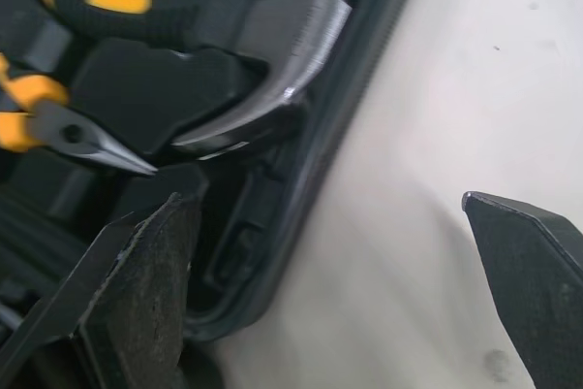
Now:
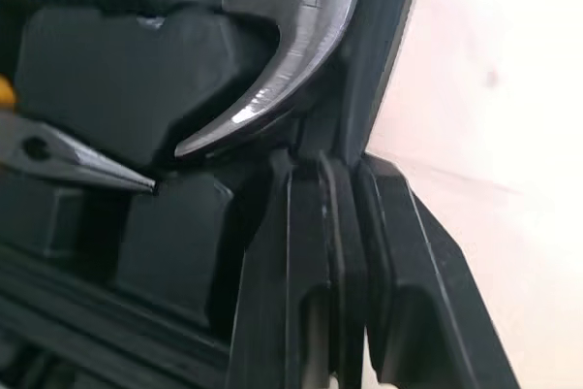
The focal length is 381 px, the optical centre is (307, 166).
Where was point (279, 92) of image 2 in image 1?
moved
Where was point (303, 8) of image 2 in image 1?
moved
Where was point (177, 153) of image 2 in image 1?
moved
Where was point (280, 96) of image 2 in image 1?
moved
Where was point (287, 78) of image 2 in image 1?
moved
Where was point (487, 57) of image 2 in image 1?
out of view
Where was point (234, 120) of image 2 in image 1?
moved
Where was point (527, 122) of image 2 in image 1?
out of view
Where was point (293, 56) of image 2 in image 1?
moved
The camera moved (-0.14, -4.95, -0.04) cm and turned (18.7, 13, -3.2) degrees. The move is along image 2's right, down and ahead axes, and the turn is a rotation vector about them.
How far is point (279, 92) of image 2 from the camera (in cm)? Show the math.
In image 1: it moved, so can't triangulate
Depth ≈ 8.9 cm
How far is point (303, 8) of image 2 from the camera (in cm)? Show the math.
In image 1: it moved, so can't triangulate
Depth ≈ 8.8 cm
